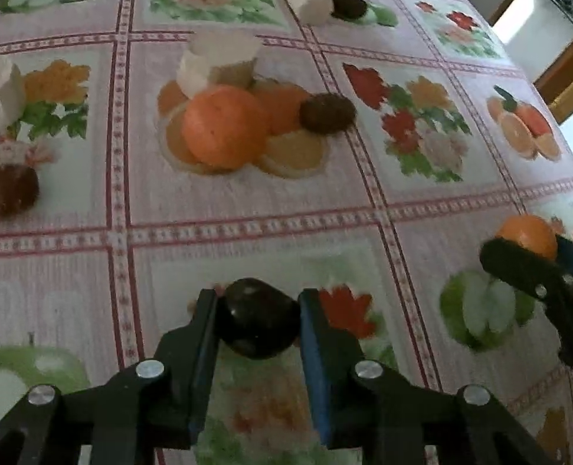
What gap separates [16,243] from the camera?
0.11 metres

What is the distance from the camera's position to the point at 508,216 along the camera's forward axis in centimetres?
20.6

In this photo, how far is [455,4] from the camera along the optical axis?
0.31m

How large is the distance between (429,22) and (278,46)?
0.18 metres

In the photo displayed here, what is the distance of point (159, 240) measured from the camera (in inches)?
5.23

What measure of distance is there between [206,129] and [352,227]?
7.8 centimetres

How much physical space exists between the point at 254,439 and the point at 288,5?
26.4 cm

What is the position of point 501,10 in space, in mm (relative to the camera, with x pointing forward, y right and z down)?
(921, 774, -746)

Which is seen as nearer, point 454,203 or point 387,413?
point 387,413

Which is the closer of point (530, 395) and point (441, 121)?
point (530, 395)

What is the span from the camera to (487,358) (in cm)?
15.9

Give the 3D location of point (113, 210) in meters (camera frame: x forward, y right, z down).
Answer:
(0.131, -0.068, -0.008)

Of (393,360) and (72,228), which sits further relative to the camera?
(393,360)

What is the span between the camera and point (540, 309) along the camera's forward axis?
18.4 centimetres

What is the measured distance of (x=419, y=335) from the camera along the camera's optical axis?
0.15 meters

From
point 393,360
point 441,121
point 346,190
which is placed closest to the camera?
point 393,360

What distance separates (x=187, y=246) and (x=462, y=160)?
178 millimetres

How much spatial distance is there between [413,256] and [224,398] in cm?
10.8

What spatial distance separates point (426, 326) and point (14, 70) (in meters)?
0.22

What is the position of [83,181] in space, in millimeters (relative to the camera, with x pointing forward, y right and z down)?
(131, -83, -20)

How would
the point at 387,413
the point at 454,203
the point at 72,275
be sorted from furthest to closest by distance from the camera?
the point at 454,203 > the point at 72,275 > the point at 387,413

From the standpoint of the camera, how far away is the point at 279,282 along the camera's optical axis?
143 millimetres

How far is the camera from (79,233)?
0.12 meters
